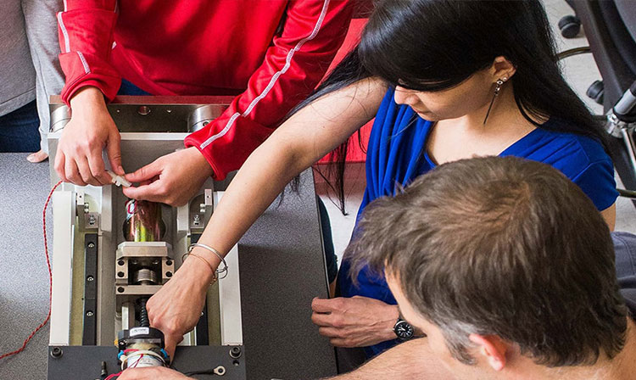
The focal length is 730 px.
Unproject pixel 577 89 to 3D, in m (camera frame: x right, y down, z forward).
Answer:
(1.08, -0.42, 3.06)

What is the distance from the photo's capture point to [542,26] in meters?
1.08

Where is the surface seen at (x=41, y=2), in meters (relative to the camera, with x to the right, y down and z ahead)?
(-0.65, -0.44, 1.74)

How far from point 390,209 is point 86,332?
0.57 metres

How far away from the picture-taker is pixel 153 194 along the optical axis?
4.19 feet

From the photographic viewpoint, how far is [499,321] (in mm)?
765

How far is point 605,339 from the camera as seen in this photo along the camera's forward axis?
0.83m

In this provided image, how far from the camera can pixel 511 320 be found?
762mm

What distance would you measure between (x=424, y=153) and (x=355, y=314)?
0.32m

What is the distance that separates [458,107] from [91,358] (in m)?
0.66

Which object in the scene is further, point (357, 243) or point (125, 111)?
point (125, 111)

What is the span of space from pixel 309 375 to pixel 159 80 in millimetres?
743

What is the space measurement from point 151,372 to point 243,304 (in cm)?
38

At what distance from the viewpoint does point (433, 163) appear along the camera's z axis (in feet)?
4.21

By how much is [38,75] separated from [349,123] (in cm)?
88

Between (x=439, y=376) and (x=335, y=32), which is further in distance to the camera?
(x=335, y=32)

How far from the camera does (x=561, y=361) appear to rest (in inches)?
32.1

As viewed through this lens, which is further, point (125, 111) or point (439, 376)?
point (125, 111)

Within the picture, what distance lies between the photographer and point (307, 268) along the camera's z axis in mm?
1451

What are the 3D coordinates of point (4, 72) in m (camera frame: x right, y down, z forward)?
(-0.77, -0.29, 1.80)

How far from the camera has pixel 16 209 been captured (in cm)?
149

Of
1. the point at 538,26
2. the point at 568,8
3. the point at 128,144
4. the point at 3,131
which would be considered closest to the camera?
the point at 538,26

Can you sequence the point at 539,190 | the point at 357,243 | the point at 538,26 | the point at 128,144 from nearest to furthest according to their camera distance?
the point at 539,190, the point at 357,243, the point at 538,26, the point at 128,144
